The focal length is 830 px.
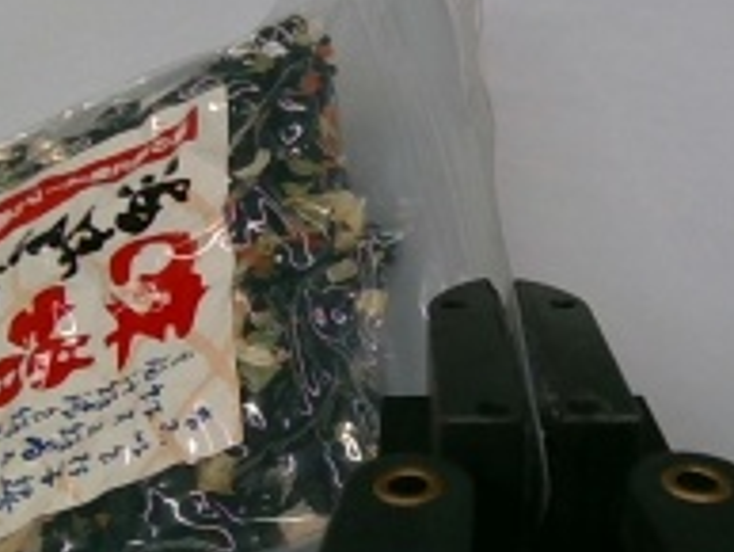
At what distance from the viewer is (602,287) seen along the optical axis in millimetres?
177

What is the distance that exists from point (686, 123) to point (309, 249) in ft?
0.335

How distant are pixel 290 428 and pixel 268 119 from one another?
78 millimetres

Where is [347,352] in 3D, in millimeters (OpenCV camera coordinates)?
(-3, 14, 154)

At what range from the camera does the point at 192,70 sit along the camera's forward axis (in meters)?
0.212

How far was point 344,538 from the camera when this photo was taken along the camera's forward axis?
64 millimetres

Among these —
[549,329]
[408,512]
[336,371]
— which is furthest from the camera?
[336,371]

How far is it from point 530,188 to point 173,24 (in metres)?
0.165

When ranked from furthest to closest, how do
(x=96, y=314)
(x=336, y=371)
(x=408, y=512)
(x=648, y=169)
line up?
1. (x=648, y=169)
2. (x=96, y=314)
3. (x=336, y=371)
4. (x=408, y=512)

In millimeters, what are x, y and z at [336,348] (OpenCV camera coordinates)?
(-5, 13, 154)

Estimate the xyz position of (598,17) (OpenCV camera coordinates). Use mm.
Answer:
(68, -76, 238)

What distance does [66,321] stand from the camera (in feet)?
0.573

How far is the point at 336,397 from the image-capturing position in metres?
0.145

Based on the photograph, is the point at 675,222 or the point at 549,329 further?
the point at 675,222

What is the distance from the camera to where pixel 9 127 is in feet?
0.948

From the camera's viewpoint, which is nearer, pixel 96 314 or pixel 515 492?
pixel 515 492

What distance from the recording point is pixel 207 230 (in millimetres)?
174

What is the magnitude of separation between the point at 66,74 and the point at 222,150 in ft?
0.474

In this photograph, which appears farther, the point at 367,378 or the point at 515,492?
the point at 367,378

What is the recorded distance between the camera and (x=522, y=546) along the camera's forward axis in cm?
7.8

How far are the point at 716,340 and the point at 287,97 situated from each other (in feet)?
0.352

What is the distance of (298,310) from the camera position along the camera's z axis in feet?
0.525
